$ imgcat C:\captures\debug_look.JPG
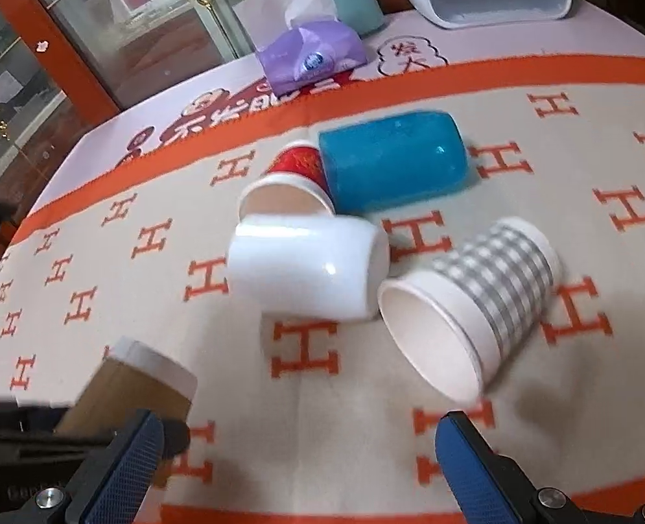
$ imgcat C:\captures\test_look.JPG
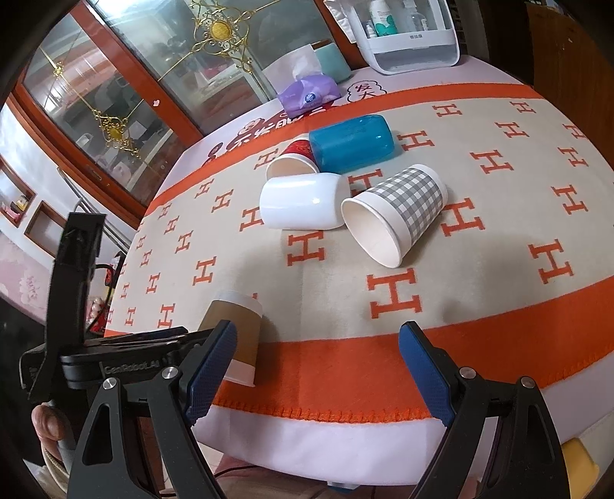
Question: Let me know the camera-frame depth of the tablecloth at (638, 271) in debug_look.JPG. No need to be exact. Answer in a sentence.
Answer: The camera sees the tablecloth at (638, 271) in debug_look.JPG at a depth of 22 centimeters.

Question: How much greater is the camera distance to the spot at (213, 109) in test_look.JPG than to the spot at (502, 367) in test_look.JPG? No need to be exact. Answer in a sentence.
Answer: Subtracting the depth of the spot at (502, 367) in test_look.JPG from that of the spot at (213, 109) in test_look.JPG gives 58 centimeters.

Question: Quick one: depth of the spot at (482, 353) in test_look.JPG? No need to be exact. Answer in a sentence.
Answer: Relative to the camera, the spot at (482, 353) in test_look.JPG sits at a depth of 15 centimeters.

